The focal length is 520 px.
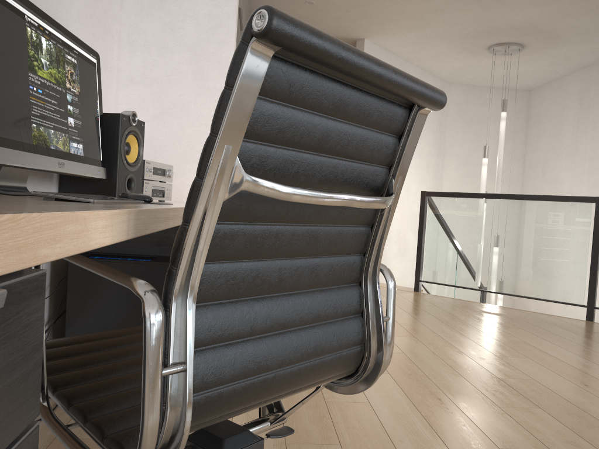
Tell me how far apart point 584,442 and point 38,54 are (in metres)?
2.17

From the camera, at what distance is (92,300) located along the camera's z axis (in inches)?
75.9

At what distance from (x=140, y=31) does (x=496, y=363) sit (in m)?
2.58

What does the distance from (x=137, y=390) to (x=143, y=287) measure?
1.04 feet

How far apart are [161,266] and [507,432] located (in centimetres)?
141

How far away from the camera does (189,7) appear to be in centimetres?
275

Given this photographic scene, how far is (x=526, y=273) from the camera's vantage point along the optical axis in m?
4.51

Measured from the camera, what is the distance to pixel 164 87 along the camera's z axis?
2752 mm

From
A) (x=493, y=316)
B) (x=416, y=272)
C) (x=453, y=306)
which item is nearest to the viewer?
(x=493, y=316)

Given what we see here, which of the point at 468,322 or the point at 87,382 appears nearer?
the point at 87,382

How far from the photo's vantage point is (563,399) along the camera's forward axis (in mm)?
2270

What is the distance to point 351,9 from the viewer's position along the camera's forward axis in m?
5.01

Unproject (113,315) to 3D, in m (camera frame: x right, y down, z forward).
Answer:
(-0.69, 0.34, 1.94)

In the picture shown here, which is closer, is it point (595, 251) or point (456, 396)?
point (456, 396)

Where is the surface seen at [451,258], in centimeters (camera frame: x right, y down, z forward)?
(145, 32, 495)

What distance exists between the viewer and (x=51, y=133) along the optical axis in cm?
152

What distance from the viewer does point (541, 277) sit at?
174 inches

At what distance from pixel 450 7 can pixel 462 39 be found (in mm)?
911

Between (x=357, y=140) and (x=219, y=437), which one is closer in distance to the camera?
(x=357, y=140)

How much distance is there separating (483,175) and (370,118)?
5367mm

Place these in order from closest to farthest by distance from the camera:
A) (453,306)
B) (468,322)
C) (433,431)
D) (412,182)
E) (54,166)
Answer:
1. (54,166)
2. (433,431)
3. (468,322)
4. (453,306)
5. (412,182)

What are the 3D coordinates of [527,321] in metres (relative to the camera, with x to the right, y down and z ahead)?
(1.76, 0.75, 4.00)

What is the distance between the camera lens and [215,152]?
0.62m
